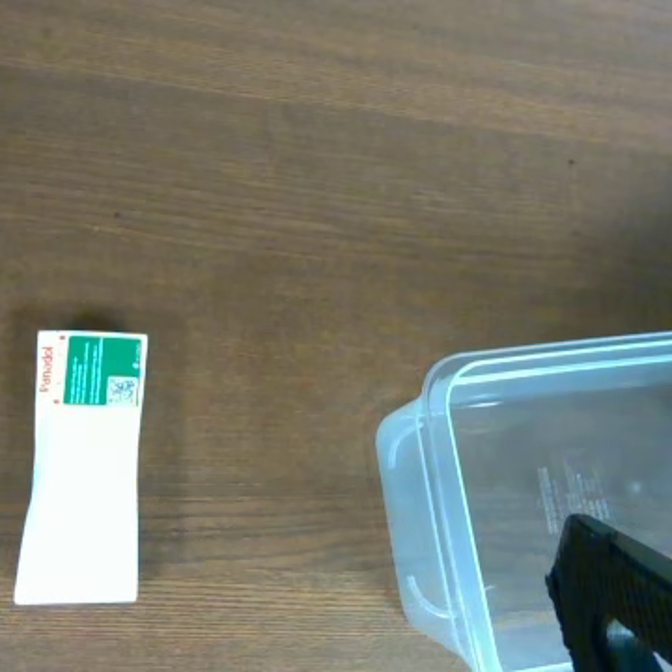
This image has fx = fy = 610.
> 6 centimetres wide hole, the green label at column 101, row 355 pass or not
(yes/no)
yes
